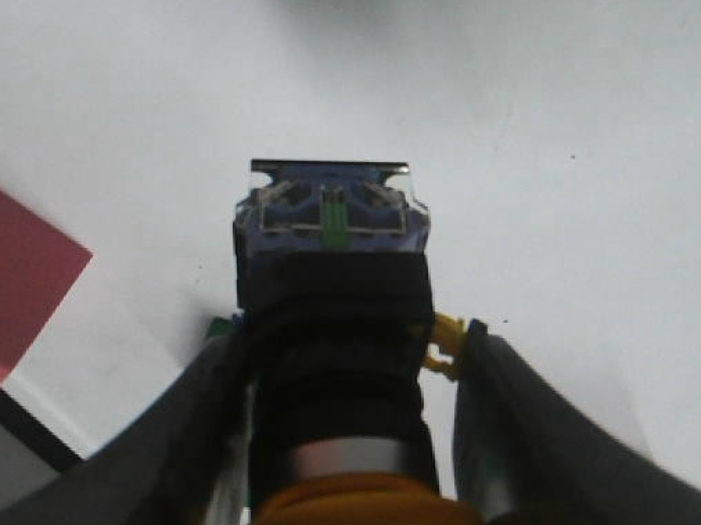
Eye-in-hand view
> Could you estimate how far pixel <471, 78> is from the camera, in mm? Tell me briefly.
190 mm, roughly.
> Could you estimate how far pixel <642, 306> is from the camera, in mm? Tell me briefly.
234 mm, roughly.
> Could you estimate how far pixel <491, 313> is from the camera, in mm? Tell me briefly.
250 mm, roughly.
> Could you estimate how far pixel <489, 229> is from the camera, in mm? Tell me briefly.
224 mm, roughly.
